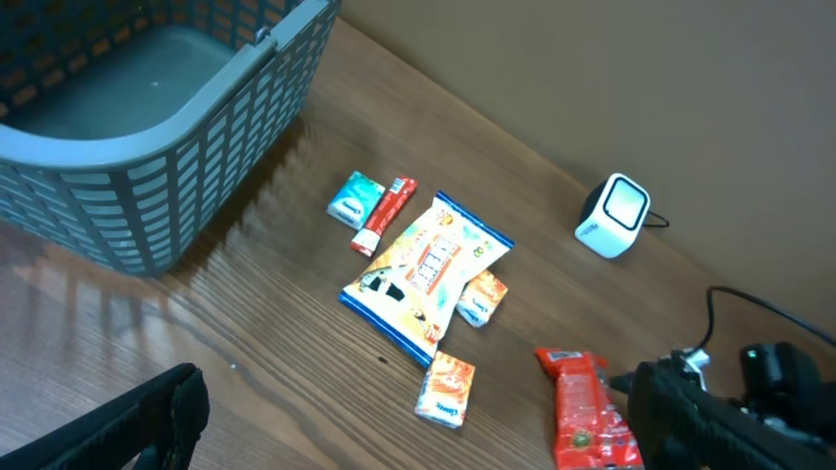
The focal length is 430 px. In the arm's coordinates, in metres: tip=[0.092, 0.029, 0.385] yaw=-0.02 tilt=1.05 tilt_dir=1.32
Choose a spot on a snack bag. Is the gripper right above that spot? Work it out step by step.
Snack bag: at (405, 293)
Where the gripper would land: (266, 465)
Gap right in the image ~ 0.131 m
Gap up in the image ~ 0.197 m
Image right, in the arm's axes = (cos(yaw), sin(yaw)) = (cos(-0.02), sin(-0.02)) = (1.000, -0.020)
Image up, in the arm's axes = (-sin(yaw), cos(yaw)) = (0.020, 1.000)
Move = gap right * image right + gap up * image up = 0.131 * (1.000, -0.020) + 0.197 * (0.020, 1.000) = (0.135, 0.194) m
Goal = tip + move = (0.092, 0.029) + (0.135, 0.194) = (0.227, 0.223) m
Distance to move = sqrt(0.135**2 + 0.194**2) = 0.236 m
Lined up (within 0.02 m)? 0.236 >= 0.02, so no
